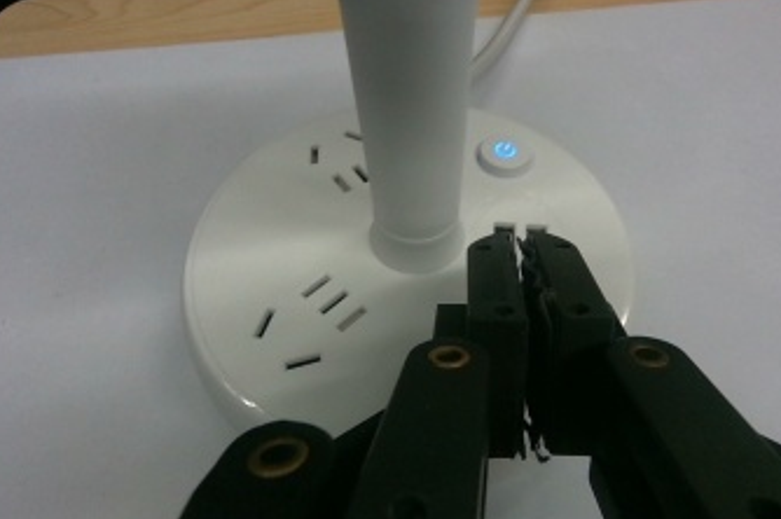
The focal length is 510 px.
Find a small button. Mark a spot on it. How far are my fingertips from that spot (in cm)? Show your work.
Where the fingertips would meet: pixel (516, 288), depth ≈ 11.2 cm
Small button: pixel (501, 153), depth ≈ 14.8 cm
Forward = object depth − fingertip depth = 14.8 − 11.2 = 3.6 cm
Right of the fingertips ≈ -0.1 cm
Down from the fingertips ≈ -3.7 cm
Total distance = √(forward² + right² + down²) = √(3.6² + (-0.1)² + (-3.7)²) = 5.2 cm
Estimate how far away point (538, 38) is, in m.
0.243
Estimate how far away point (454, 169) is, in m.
0.107
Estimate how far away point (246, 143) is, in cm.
18.8
